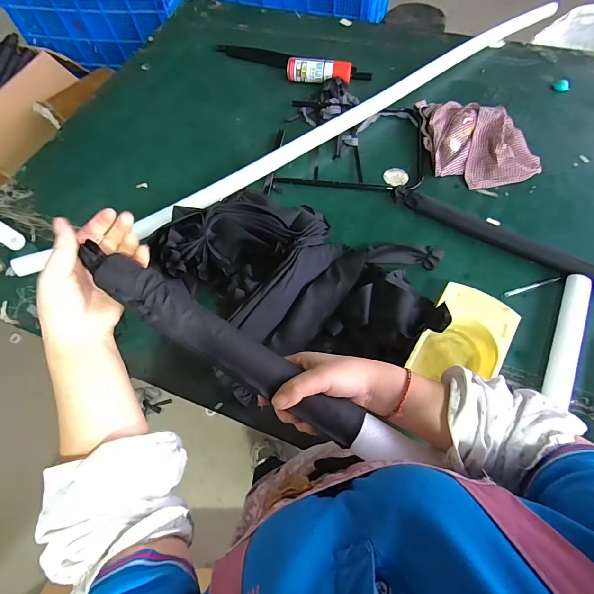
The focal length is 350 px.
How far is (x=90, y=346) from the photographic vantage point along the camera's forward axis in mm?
340

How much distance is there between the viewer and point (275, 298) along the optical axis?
751 millimetres

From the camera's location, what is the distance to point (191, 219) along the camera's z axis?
0.81 metres

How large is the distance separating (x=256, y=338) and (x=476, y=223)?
24.87 inches

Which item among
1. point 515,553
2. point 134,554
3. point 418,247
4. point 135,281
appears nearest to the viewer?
point 515,553

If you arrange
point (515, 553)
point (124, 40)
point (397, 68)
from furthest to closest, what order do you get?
point (124, 40)
point (397, 68)
point (515, 553)

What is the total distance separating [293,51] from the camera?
4.310ft

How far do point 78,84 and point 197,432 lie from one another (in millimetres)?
1744

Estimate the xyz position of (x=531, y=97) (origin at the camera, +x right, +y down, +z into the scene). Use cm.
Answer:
(78.0, -66.3, 115.3)

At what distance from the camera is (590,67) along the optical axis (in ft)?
3.81

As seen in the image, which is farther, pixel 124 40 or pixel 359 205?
pixel 124 40

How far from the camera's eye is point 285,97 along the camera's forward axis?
1.15 m

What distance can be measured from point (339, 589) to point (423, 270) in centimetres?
73.1

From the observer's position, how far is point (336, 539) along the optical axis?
0.23 metres

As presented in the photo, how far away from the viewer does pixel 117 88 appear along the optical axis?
1230 mm

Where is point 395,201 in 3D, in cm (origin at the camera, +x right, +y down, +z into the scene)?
(26.4, -25.6, 92.8)

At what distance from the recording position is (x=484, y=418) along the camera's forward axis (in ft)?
1.09

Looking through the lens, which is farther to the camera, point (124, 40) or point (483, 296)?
point (124, 40)

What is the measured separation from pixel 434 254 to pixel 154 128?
954 mm

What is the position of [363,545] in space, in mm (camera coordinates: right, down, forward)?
(43, 161, 224)

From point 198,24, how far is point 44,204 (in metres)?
1.01

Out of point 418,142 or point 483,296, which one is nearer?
point 483,296

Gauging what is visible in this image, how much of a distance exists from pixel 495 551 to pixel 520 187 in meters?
0.99
